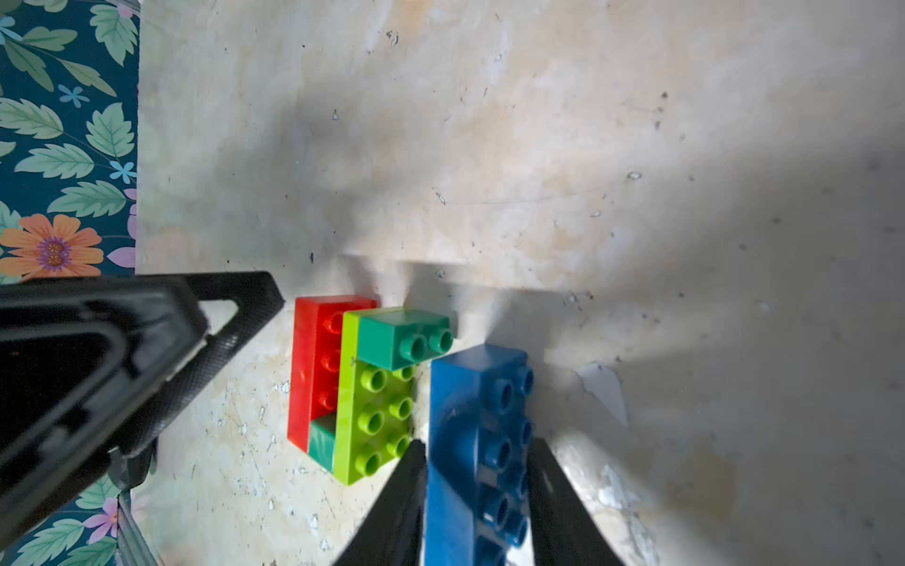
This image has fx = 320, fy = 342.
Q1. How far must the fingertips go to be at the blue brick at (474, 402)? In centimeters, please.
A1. 2.2 centimeters

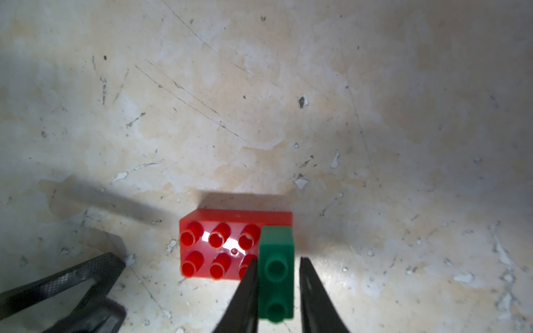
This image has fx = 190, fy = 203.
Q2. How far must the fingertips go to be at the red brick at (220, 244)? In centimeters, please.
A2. 3.1 centimeters

